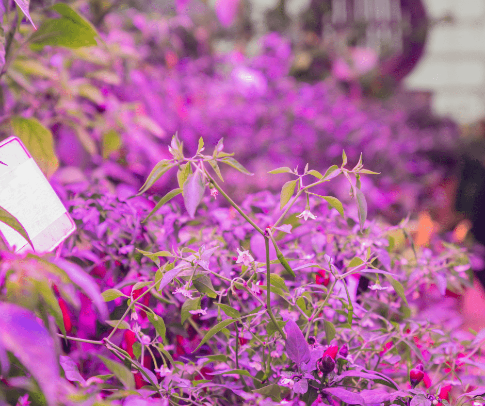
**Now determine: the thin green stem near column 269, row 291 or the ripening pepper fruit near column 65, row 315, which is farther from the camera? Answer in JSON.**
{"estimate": "ripening pepper fruit"}

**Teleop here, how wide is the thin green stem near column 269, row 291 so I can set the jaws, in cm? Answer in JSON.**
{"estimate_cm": 0.3}

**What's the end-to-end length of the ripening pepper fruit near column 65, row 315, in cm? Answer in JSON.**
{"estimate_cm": 3.2}

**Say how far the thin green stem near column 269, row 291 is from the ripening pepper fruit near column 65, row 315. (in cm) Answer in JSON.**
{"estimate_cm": 19.7}

